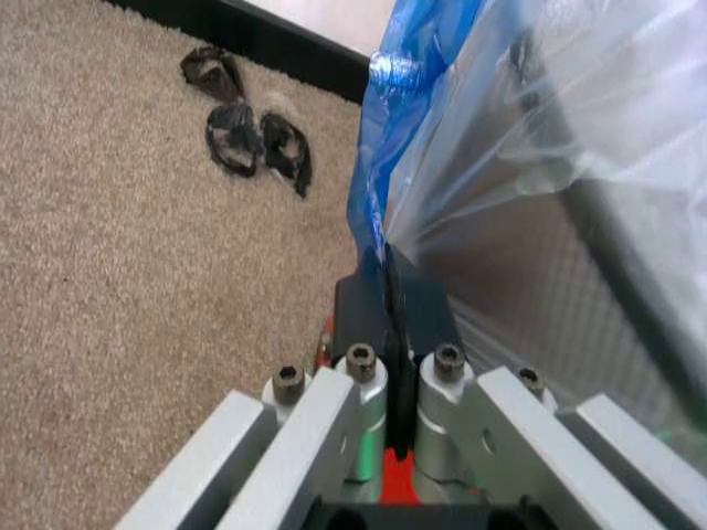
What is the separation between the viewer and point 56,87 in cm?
31.8

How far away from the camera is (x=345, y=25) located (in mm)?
399

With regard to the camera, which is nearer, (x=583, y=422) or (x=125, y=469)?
(x=583, y=422)

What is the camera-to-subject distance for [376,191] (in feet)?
0.43

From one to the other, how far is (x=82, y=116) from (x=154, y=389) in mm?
200

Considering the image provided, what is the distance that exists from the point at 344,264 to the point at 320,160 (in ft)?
0.33

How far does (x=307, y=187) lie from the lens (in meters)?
0.40

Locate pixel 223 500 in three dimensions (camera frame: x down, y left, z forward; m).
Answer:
(0.032, 0.024, 0.065)

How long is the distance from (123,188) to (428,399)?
324mm

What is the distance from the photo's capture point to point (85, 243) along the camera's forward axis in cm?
28.5

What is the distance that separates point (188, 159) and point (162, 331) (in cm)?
13.2

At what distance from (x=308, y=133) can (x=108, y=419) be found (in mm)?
287

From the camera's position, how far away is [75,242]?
282 millimetres

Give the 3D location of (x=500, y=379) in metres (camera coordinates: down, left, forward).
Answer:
(0.018, -0.032, 0.077)

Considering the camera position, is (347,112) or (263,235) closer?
(263,235)

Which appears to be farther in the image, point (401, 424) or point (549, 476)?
point (401, 424)

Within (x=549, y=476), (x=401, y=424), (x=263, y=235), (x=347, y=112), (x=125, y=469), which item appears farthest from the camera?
(x=347, y=112)

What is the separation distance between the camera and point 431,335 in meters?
0.10

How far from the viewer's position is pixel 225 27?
0.39m

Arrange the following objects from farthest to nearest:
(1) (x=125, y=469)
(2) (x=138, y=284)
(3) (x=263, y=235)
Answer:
(3) (x=263, y=235)
(2) (x=138, y=284)
(1) (x=125, y=469)

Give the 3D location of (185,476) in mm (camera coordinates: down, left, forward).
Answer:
(27, 29, 62)

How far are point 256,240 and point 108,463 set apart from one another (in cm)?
17.6

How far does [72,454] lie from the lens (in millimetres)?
238
